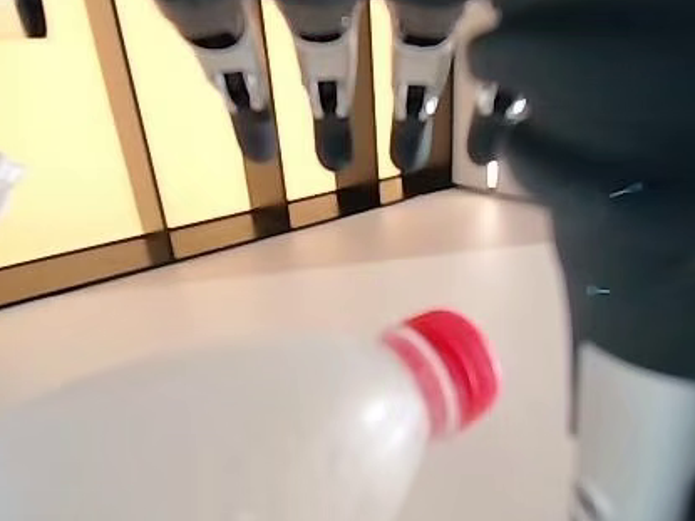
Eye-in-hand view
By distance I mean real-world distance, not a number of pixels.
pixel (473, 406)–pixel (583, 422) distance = 72 mm
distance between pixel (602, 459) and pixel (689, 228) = 42 mm
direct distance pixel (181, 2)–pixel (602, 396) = 92 mm
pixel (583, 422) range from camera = 82 mm
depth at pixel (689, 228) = 58 mm
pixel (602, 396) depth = 76 mm
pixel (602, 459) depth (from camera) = 79 mm
